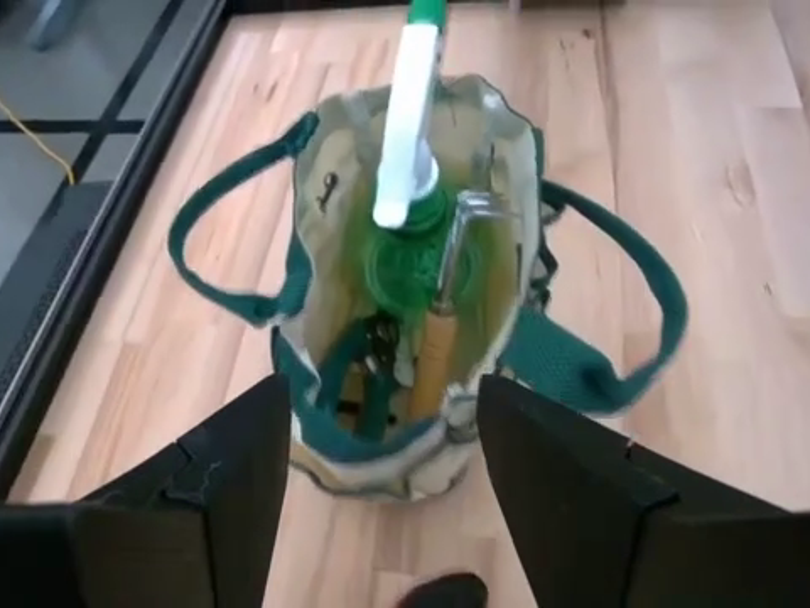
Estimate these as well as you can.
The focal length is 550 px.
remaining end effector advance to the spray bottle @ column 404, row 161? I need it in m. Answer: 0.127
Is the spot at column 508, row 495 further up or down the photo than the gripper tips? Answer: down
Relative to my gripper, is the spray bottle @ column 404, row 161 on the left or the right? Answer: right
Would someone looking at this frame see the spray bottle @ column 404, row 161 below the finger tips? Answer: no
